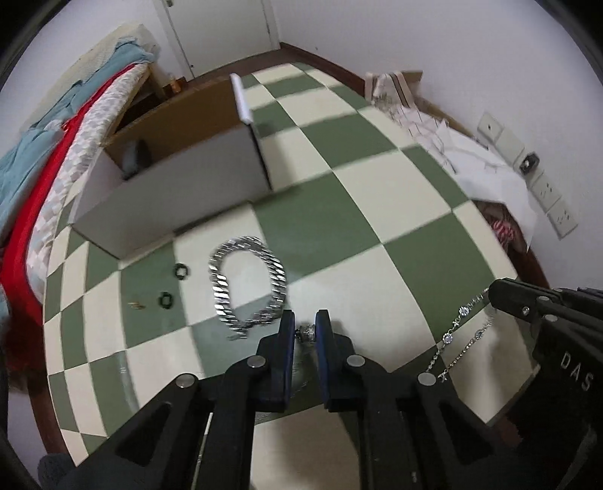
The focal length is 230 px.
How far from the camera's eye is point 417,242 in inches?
6.15

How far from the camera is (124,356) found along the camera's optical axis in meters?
0.141

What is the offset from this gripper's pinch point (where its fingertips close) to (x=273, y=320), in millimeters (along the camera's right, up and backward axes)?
(-19, -8, -15)

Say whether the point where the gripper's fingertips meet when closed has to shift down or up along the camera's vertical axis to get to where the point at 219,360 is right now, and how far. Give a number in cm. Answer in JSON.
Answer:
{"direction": "down", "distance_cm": 3.6}

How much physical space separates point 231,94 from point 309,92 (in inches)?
4.69

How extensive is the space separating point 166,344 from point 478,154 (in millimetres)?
777

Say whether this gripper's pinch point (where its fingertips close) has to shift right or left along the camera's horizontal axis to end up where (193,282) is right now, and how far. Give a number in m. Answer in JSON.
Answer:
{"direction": "left", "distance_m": 0.084}

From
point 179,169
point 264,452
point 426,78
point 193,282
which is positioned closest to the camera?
point 264,452

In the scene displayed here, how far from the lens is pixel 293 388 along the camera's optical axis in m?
0.126

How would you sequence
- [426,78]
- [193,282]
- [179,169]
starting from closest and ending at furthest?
[179,169] < [193,282] < [426,78]

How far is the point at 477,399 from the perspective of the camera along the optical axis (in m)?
0.103

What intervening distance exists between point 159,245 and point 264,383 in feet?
0.566

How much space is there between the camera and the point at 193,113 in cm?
19.5

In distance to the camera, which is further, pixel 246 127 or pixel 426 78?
pixel 426 78

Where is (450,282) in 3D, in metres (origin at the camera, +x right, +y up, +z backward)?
(0.105, -0.019, -0.141)

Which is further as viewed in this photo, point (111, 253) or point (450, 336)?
point (111, 253)

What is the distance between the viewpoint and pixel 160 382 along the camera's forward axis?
132mm

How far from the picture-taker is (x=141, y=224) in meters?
0.160

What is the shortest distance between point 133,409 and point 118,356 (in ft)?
0.162

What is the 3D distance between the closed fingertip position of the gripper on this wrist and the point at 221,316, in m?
0.060

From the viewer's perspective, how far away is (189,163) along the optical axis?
13.3 cm

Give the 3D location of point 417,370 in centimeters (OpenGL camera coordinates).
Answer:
(7.2, -7.3, -12.1)

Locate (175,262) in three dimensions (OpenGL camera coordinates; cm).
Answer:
(-10.7, -0.6, -17.2)

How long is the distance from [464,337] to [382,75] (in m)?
0.721

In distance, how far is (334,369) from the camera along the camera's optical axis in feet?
0.236

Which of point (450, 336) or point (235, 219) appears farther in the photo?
point (235, 219)

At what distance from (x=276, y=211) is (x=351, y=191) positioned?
63mm
